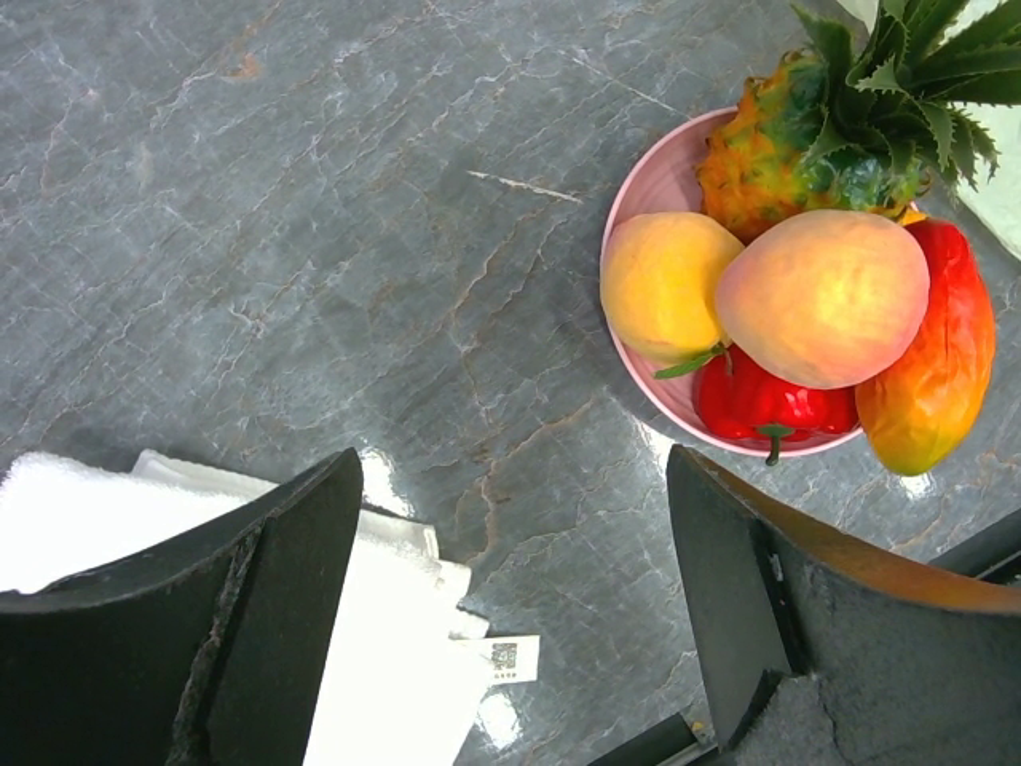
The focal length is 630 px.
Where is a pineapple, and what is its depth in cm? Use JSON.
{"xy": [846, 131], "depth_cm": 25.3}
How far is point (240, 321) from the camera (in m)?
0.339
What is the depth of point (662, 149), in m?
0.343
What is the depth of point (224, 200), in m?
0.341
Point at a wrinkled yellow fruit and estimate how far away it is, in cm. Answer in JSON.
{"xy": [667, 259], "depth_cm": 28.7}
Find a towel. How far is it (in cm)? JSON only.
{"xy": [402, 690], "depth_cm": 29.9}
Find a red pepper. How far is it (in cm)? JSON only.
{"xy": [742, 402], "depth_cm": 31.0}
